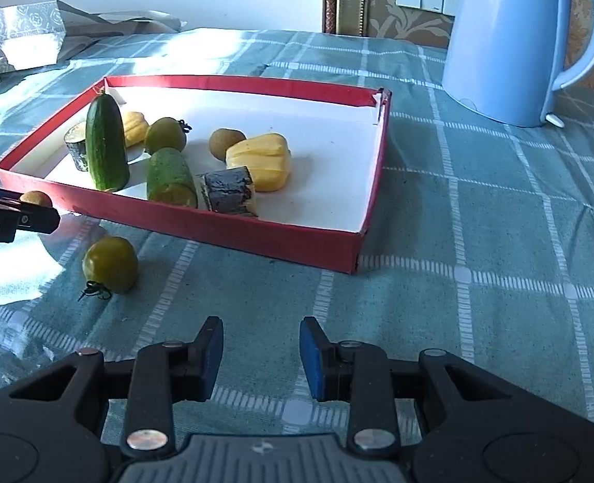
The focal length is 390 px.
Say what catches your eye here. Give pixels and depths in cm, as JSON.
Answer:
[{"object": "checked teal cloth", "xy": [498, 251], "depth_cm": 25.3}, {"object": "tray", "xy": [265, 241], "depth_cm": 23.0}, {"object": "blue kettle", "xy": [519, 28], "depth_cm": 32.6}]

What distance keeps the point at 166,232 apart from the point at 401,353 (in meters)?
0.168

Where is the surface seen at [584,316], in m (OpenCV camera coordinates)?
(0.202, 0.052, 0.211)

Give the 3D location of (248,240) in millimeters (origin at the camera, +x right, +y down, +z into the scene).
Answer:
(-29, -1, 235)

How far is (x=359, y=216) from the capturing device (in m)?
0.268

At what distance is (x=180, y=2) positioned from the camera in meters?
0.668

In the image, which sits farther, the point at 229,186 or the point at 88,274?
the point at 229,186

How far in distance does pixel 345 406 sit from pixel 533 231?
0.674 ft

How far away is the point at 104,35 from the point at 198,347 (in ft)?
2.497

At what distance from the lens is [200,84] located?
370 mm

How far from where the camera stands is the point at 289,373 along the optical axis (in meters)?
0.190

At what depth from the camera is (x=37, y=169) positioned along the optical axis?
1.013 feet

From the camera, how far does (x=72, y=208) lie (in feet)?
0.862

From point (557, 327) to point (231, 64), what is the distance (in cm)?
47.2

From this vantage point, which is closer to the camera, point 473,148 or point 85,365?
point 85,365

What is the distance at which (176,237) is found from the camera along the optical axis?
25.4 cm

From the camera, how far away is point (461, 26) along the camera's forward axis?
1.261 ft

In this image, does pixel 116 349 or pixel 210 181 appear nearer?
pixel 116 349
